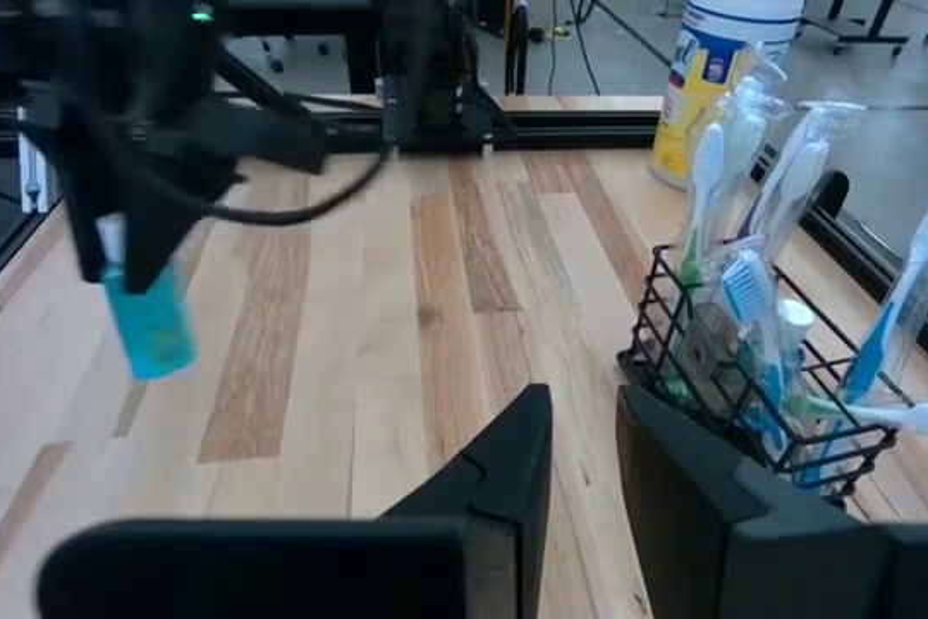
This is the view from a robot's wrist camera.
Prompt: How far forward along the gripper's pointing direction does the holder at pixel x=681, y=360 sit relative to the gripper's fingertips?
Response: 0.204 m

Prompt: Tell me if the small blue bottle is further right than the fingers.
Response: no

Prompt: Gripper pointing at the holder with under 0.05 m of offset from its axis?
Response: no

Prompt: In gripper-forward terms, how far away is the small blue bottle from the tips?
Response: 0.175 m

